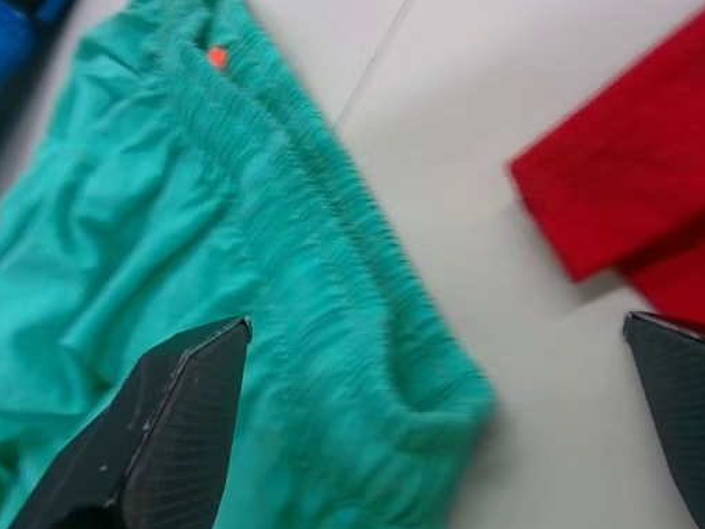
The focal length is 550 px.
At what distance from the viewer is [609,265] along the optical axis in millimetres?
100

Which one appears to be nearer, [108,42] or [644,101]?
[644,101]

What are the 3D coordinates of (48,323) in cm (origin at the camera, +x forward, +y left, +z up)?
(16.4, 8.9, -1.7)

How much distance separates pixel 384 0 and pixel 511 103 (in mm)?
65

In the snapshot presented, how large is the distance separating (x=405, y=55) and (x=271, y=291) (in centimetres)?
7.4

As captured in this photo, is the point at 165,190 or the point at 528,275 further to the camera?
the point at 165,190

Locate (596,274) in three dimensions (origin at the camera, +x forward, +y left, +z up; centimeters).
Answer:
(10.2, -4.6, -0.2)

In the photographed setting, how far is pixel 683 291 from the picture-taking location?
0.093 meters

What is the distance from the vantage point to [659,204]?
95 mm

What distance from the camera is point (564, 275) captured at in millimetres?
106

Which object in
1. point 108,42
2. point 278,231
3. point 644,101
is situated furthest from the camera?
point 108,42

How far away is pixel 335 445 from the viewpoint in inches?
4.16

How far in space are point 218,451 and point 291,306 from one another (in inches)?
1.83

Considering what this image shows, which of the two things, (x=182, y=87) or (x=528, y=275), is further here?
(x=182, y=87)

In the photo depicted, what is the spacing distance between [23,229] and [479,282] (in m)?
0.154

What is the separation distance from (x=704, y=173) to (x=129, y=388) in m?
0.096

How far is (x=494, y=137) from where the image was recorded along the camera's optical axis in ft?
0.405

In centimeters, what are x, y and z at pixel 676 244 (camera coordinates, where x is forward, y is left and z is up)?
(9.5, -5.8, 0.4)

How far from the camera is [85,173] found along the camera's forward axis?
0.611ft

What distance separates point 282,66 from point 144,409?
125mm

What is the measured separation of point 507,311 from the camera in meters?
0.111

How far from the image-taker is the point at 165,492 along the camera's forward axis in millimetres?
63

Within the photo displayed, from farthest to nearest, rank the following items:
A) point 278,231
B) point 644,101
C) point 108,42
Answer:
point 108,42 → point 278,231 → point 644,101
